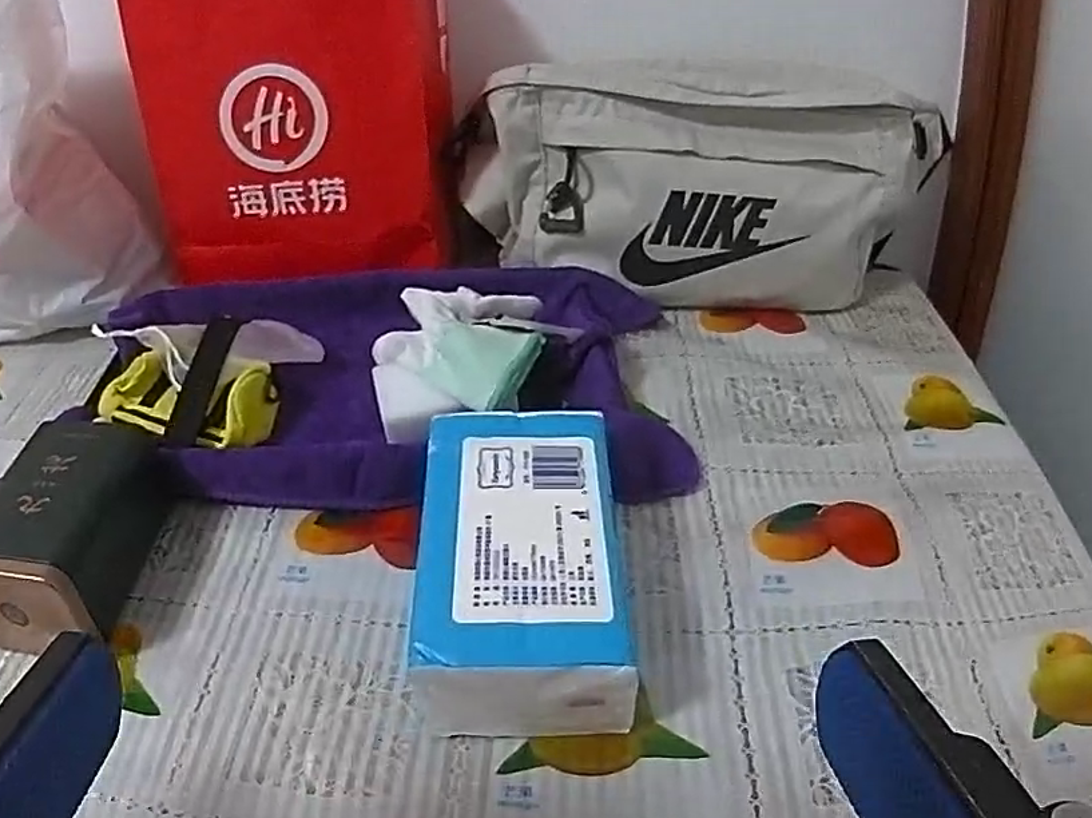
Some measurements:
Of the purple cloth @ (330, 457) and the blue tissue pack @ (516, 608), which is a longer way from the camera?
purple cloth
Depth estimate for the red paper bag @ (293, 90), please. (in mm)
557
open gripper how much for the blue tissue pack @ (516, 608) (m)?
0.09
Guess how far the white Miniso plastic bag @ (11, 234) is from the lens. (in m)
0.55
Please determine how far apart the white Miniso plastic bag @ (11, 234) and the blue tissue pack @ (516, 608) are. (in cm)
48
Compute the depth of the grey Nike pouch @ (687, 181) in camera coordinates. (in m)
0.56
